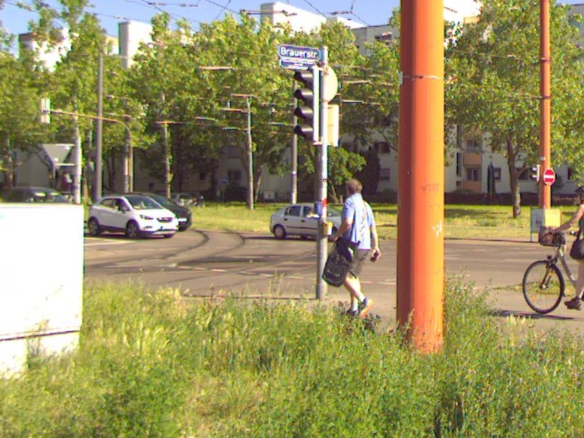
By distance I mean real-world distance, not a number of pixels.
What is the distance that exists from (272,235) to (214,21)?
2803 centimetres

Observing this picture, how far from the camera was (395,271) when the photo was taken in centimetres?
762

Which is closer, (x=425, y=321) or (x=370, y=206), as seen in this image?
(x=425, y=321)

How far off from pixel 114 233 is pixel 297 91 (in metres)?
21.4

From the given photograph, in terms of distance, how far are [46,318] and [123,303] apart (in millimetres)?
2448

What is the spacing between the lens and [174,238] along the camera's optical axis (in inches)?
1199

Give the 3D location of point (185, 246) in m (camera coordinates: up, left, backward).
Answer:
(-0.79, 3.10, -26.67)

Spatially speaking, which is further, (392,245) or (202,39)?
(202,39)

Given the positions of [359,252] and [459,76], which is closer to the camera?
[359,252]

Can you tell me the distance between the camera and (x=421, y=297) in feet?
24.7

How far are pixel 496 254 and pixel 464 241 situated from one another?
6318 millimetres

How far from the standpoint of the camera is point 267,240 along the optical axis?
96.4 feet

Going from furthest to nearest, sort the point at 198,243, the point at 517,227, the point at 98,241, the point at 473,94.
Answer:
the point at 473,94
the point at 517,227
the point at 98,241
the point at 198,243

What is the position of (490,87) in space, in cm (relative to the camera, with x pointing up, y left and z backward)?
(779, -1210, -4915)

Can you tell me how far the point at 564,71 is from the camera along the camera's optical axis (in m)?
59.2

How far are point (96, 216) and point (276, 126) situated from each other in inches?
1372

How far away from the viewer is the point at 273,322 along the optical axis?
8.01 m

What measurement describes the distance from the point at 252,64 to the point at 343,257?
149 feet

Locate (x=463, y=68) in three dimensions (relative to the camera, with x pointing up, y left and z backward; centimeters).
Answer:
(943, -1112, -5228)

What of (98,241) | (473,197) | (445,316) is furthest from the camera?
(473,197)

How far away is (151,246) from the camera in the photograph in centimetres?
2688

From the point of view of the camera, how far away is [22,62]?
46756mm

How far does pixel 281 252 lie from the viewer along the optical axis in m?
23.4
